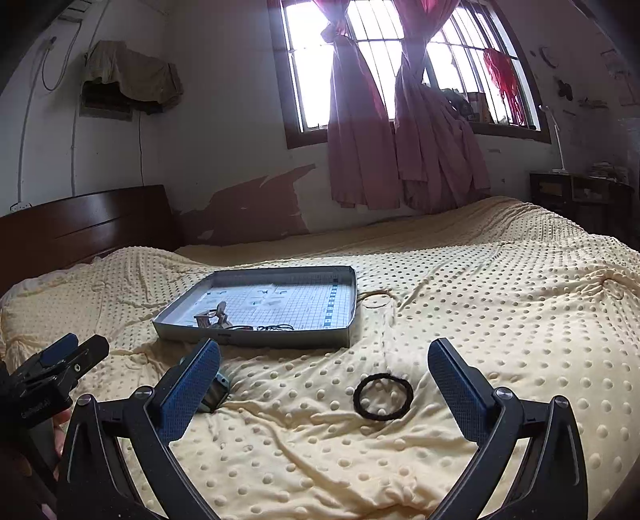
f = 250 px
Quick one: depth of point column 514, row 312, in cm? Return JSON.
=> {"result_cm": 26.2}
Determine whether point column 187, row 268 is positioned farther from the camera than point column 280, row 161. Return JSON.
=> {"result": false}
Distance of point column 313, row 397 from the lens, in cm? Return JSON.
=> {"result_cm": 23.0}
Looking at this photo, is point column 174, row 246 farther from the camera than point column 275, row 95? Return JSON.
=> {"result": true}
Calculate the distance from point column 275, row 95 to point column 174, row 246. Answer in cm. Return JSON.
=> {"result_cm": 109.8}
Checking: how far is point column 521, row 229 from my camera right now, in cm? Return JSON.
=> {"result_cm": 68.2}
